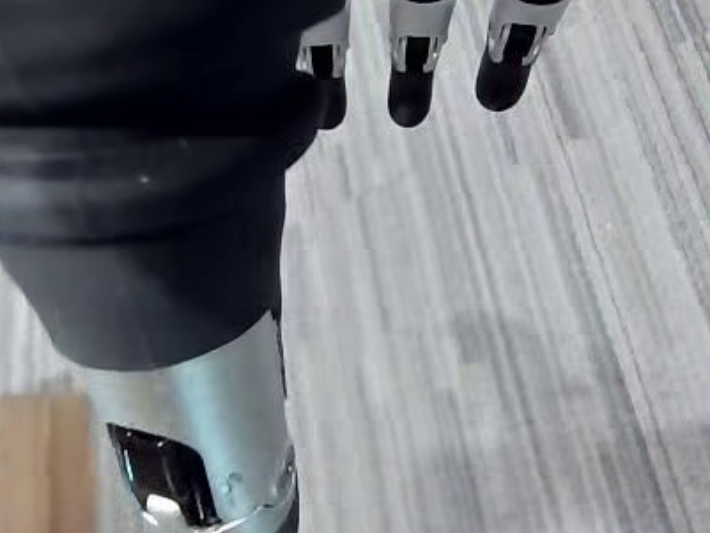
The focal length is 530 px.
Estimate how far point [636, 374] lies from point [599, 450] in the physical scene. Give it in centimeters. Around 8.5 cm.
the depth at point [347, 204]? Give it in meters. Around 0.782 m.
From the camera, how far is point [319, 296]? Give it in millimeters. Around 794 mm.
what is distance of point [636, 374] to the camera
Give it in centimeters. Around 54.6 cm.
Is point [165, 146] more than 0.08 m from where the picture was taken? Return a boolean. False
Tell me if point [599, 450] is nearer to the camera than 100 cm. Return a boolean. True
